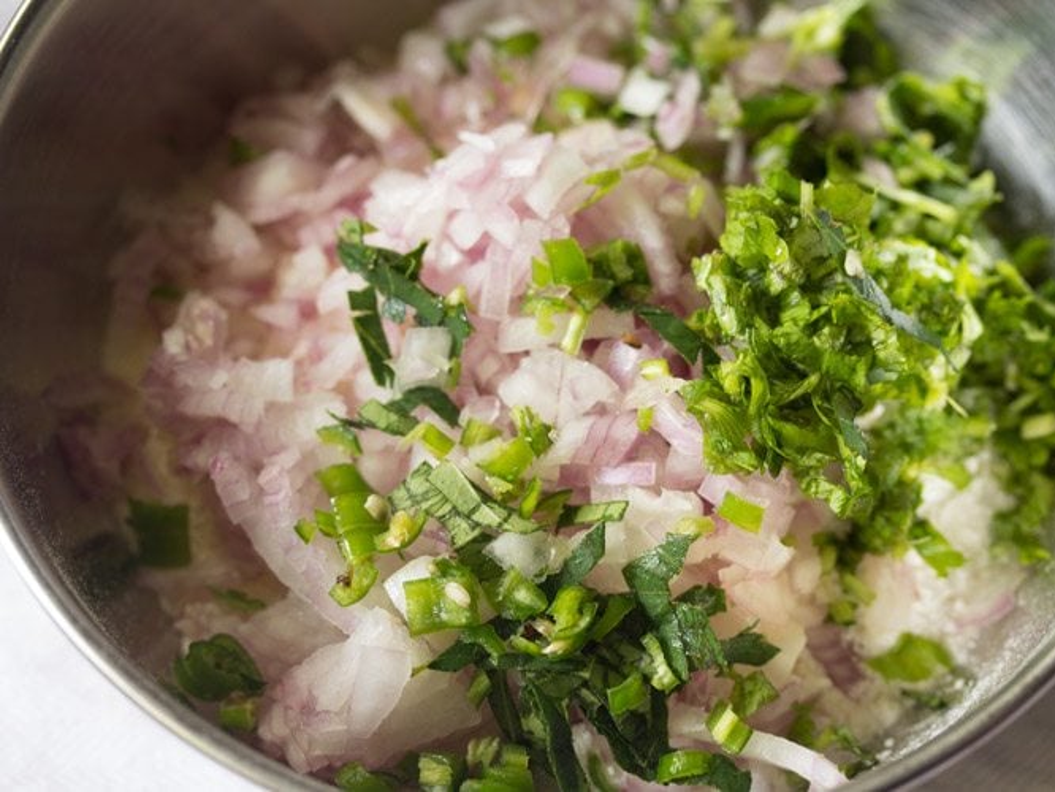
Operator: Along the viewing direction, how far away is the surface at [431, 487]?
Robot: Approximately 10.7 inches.
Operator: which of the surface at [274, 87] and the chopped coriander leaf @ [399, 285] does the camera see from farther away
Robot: It would be the surface at [274, 87].
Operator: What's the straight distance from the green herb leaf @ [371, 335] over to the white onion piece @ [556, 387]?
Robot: About 1.2 inches, straight-line.
